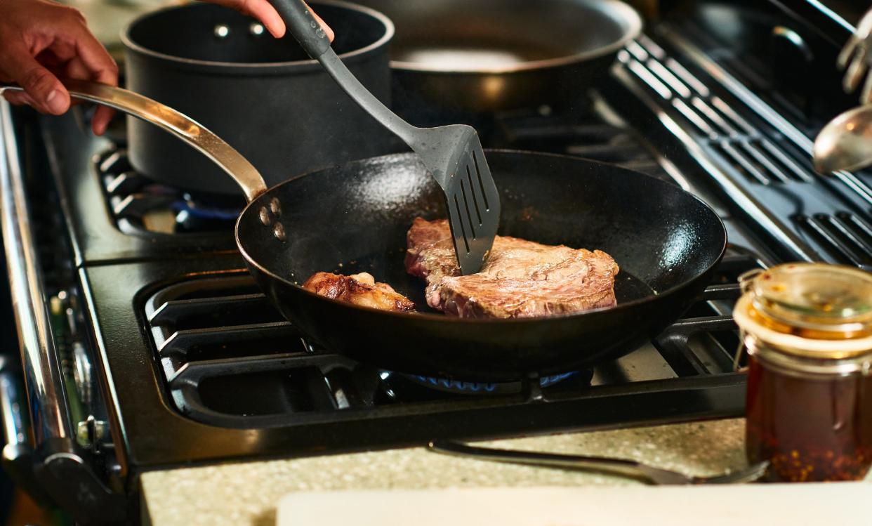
Measured from the camera, the cast iron stove grate located at (335,390) is 34.4 inches away.
The camera is separated from the stove burner located at (471,388) by 34.7 inches.
The black frying pan located at (377,248) is at a depth of 41.2 inches.
The distance from the stove burner located at (471,388) to the pan rim located at (489,319) is 4.4 inches.
Seen from the camera, of the pan rim located at (489,319) and the seared steak located at (508,277) the further one is the seared steak.
Of the pair the spot at (543,343) and the spot at (262,154), the one farther out is the spot at (262,154).
The estimated depth of the spot at (411,18) from the camera is 53.2 inches.
The image puts the spot at (142,309) at a depth of 37.9 inches.
